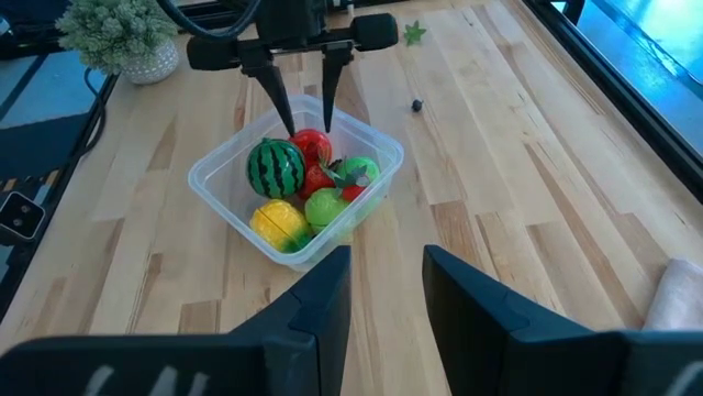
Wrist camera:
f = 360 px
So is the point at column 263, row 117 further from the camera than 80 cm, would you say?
No.
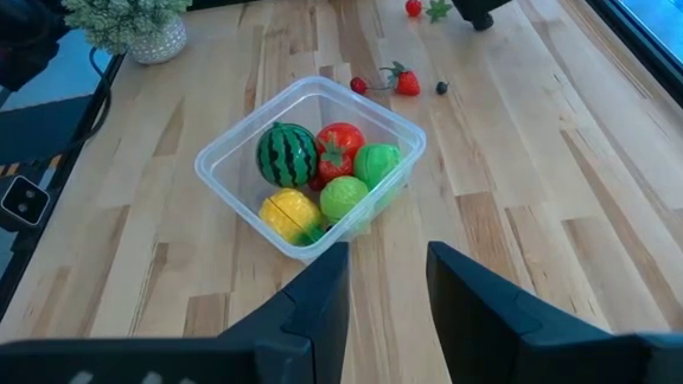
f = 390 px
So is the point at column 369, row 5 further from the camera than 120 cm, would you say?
No.
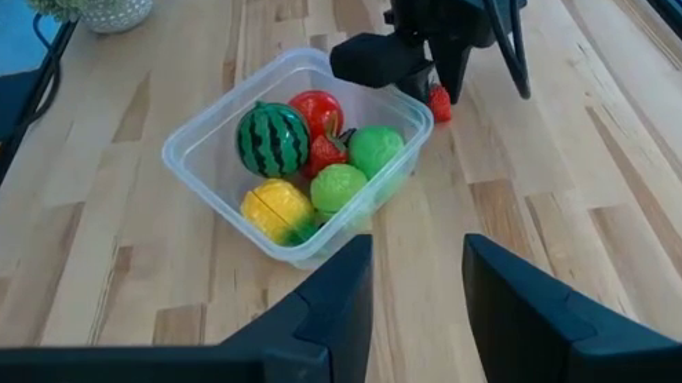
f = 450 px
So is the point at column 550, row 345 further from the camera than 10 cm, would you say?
No.
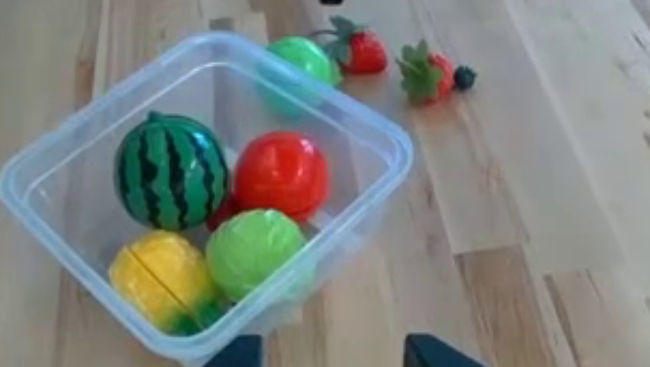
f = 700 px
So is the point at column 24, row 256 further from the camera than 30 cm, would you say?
Yes.
